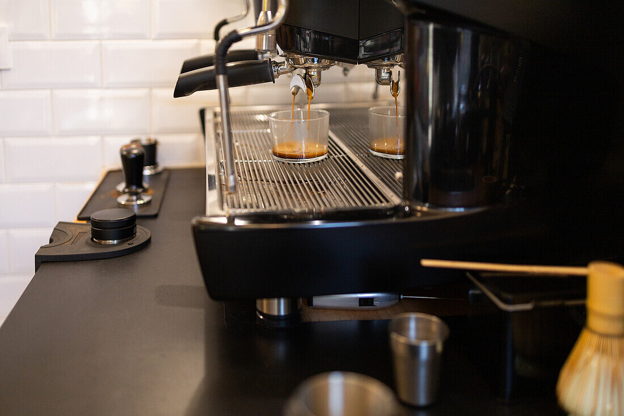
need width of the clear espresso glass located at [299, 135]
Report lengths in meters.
0.070 meters
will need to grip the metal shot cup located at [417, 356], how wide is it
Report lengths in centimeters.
About 4.6 centimeters across.
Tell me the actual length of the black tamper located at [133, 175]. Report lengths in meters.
It comes to about 0.091 meters.
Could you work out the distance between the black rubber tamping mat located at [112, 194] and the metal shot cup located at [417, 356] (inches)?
~27.2 inches
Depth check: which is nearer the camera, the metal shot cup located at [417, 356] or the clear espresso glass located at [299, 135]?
The closer one is the metal shot cup.
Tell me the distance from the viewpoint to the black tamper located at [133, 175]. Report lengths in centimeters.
136.6 centimeters or so.
